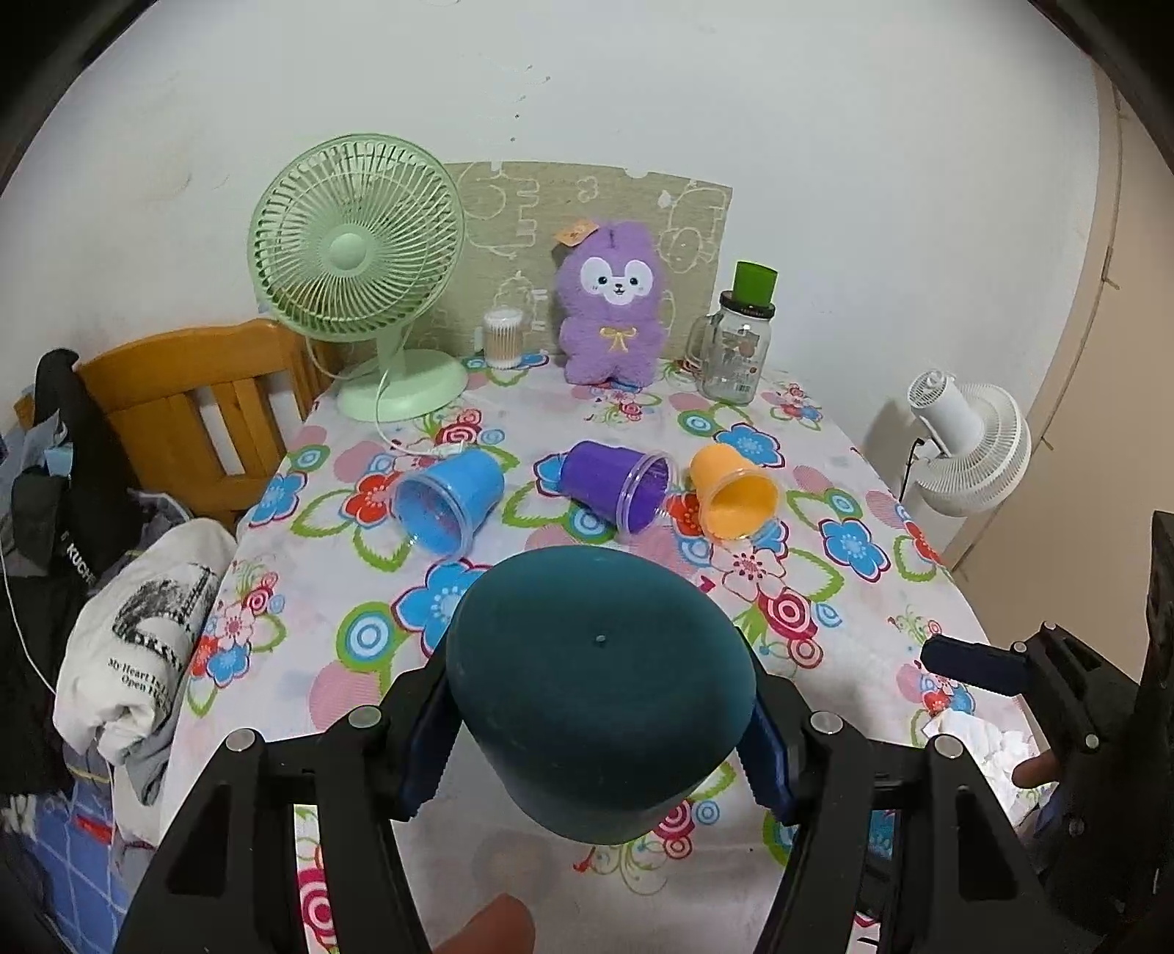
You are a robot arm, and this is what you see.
Prompt: I'm about to grab the purple cup at [615, 484]. How wide is it? Roughly is fine.
Response: ~6 cm

Prompt: Length of the purple cup at [615, 484]? Roughly is fine.
Response: ~10 cm

Prompt: Which is closer to the camera if you compare the dark teal cup at [598, 682] and the white fan at [968, 448]?
Response: The dark teal cup

Prompt: Estimate depth: the blue cup at [447, 498]. Roughly is fine.
Response: ~30 cm

Prompt: Give the depth of the small cotton-swab container relative to the camera. Roughly is fine.
Response: ~57 cm

Prompt: What's the distance from my viewpoint to the green fan at [359, 241]? Roughly is fine.
Response: ~31 cm

